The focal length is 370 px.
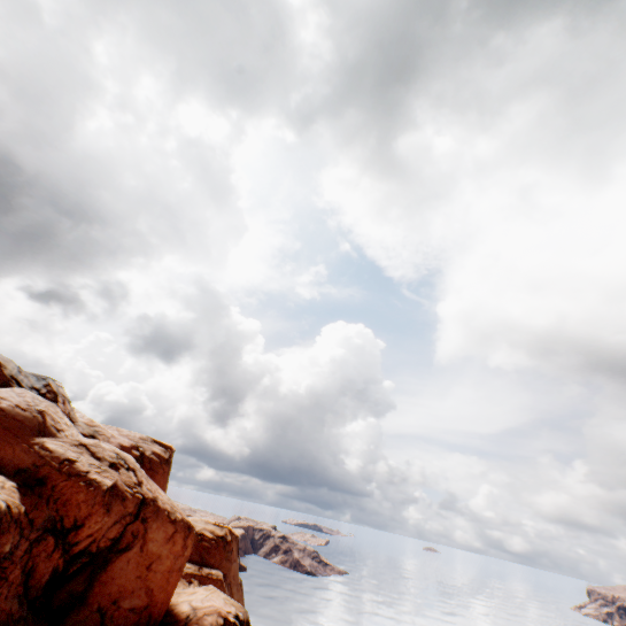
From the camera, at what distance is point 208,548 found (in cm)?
4671

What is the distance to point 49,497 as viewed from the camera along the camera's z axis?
22588 millimetres

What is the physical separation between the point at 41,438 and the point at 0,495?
647 cm

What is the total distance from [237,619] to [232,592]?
72.5ft

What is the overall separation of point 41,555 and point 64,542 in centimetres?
146

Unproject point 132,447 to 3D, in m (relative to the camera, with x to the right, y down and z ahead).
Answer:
(-18.33, 13.71, 36.08)

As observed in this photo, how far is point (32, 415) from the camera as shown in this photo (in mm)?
25708

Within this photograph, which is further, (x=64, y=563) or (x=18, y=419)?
(x=18, y=419)

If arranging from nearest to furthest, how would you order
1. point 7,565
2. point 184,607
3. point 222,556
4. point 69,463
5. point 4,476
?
point 7,565 → point 4,476 → point 69,463 → point 184,607 → point 222,556

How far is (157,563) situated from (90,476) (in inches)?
395

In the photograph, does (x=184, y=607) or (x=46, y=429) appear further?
(x=184, y=607)

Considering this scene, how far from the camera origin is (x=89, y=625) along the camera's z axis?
78.3 ft

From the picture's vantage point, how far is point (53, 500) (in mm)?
22632

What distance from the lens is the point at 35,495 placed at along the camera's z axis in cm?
2201

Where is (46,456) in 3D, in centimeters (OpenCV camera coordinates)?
(-1805, 978, 2392)

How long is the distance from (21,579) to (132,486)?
31.5 feet

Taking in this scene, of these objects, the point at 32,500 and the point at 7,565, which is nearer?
the point at 7,565

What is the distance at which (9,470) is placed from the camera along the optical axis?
2202cm

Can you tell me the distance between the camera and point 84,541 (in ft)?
75.5

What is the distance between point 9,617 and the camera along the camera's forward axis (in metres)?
17.6

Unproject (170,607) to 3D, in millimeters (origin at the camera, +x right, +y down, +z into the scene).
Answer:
(-12615, 25961, 30886)

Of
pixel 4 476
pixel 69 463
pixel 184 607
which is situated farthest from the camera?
pixel 184 607

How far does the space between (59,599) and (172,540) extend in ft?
28.6
